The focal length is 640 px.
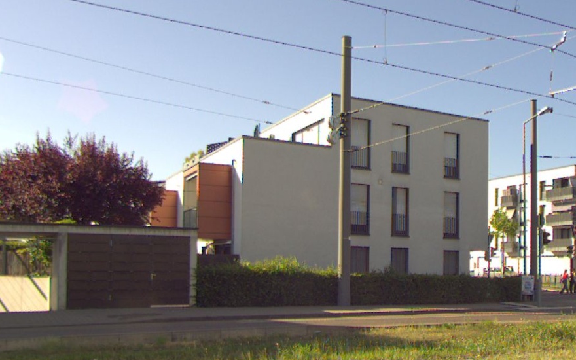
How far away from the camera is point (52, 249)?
2085cm

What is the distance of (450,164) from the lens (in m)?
32.7

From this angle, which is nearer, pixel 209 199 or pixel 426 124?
pixel 209 199

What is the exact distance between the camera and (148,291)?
71.1 feet

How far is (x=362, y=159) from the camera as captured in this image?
30303mm

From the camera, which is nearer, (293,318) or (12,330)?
(12,330)

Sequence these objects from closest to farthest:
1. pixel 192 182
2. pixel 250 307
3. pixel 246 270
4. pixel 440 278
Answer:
pixel 250 307
pixel 246 270
pixel 440 278
pixel 192 182

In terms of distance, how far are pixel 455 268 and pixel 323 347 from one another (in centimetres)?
1845

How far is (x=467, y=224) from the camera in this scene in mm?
32565

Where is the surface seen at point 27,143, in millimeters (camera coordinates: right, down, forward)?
(-12005, -1551, 31834)

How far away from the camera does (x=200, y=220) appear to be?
2776cm

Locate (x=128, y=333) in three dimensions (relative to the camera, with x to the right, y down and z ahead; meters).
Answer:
(-3.01, 2.82, 12.44)

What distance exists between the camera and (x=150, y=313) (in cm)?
1841

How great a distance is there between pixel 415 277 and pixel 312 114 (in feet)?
30.9

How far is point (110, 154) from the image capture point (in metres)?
30.5

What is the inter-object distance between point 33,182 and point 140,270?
8390 mm

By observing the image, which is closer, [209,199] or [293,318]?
[293,318]

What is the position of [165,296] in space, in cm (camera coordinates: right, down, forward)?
(-407, 376, 2192)

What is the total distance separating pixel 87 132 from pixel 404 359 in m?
23.4

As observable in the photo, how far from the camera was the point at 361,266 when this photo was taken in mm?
25444

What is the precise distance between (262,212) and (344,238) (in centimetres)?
417

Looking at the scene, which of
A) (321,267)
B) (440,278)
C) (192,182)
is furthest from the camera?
(192,182)

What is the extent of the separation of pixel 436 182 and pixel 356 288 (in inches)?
367
